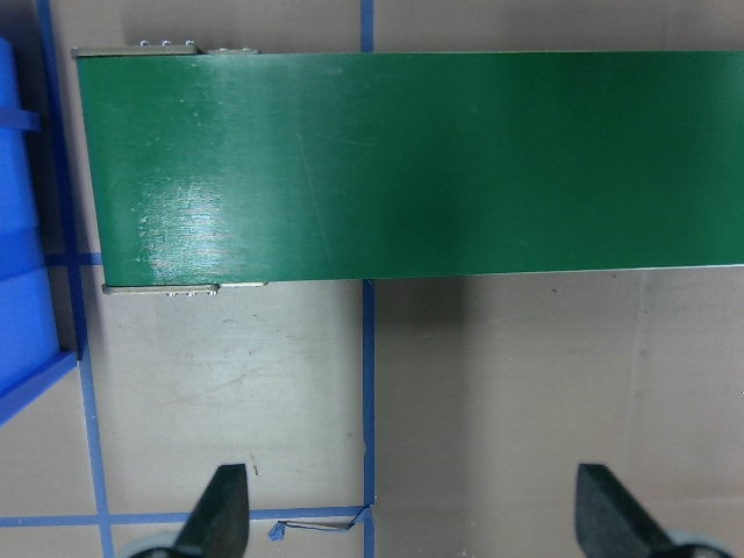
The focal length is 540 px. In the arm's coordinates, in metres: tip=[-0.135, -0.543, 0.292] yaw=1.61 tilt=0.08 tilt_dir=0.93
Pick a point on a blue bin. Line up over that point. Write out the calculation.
Blue bin: at (31, 360)
Where the gripper would land: (370, 292)
Offset right in the picture ≈ -0.259 m
Offset up in the picture ≈ -0.035 m
Picture right, in the arm's axes = (cos(yaw), sin(yaw)) = (cos(1.61), sin(1.61)) = (-0.039, 0.999)
Picture up, in the arm's axes = (-sin(yaw), cos(yaw)) = (-0.999, -0.039)
Move = offset right × picture right + offset up × picture up = -0.259 × (-0.039, 0.999) + (-0.035) × (-0.999, -0.039) = (0.045, -0.257) m
Target = tip + move = (-0.135, -0.543) + (0.045, -0.257) = (-0.090, -0.800) m
Distance to move = √(0.045² + (-0.257)²) = 0.261 m
Lined up before moving (within 0.02 m)? 0.261 ≥ 0.02, so no
